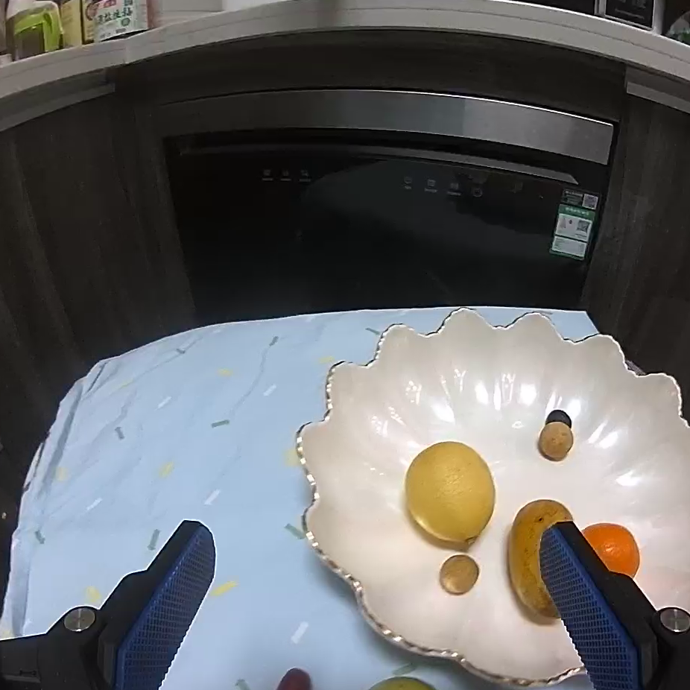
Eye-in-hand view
Prompt: If the fingers spread to 3 inches, is the lemon too wide for them? Write 1 for yes and 0 for no.
Response: 0

Prompt: So if the white scalloped bowl at column 457, row 372 were to go to where the lemon at column 448, row 492 is, what's that move in the camera's left/right, up/down and forward/back?
Response: Left by 0.9 inches; down by 2.9 inches; back by 3.9 inches

